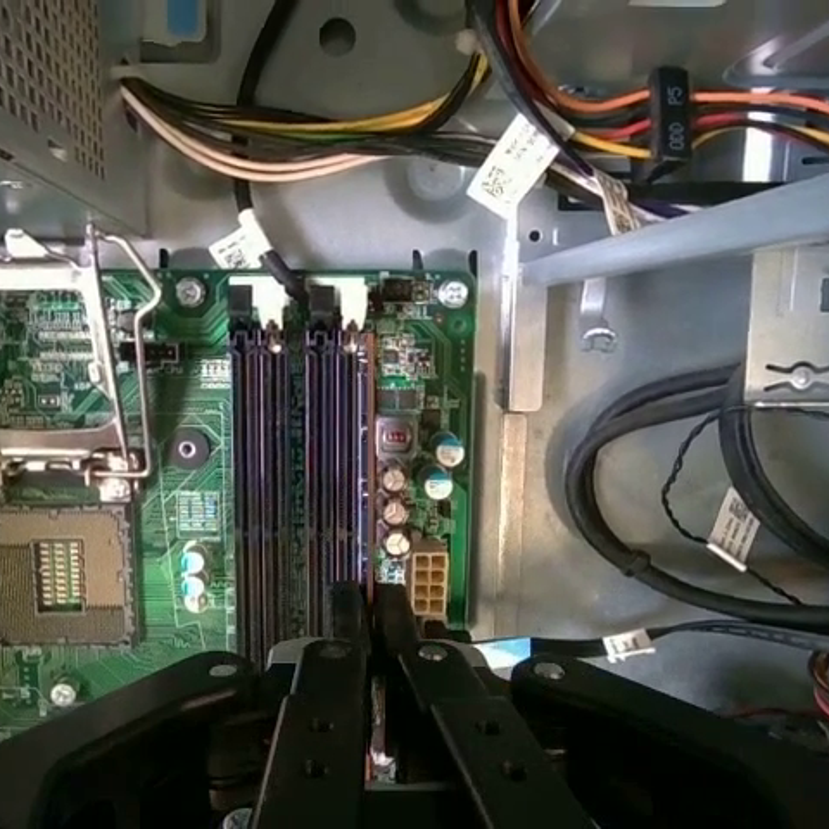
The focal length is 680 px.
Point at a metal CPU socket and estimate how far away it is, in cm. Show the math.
Location: (50, 572)
Edges: (60, 508), (60, 641)
Size in the image = 641 - 508 = 133 px
Real size ≈ 4.0 cm
Depth = focal length × real size / size in the image = 680 × 4.0 / 133 = 20.5 cm
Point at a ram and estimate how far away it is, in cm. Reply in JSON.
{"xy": [367, 467], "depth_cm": 18.6}
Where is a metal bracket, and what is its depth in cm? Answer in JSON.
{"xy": [665, 242], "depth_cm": 11.5}
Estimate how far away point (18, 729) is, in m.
0.203
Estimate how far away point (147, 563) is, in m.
0.197
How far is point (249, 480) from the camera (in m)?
0.189
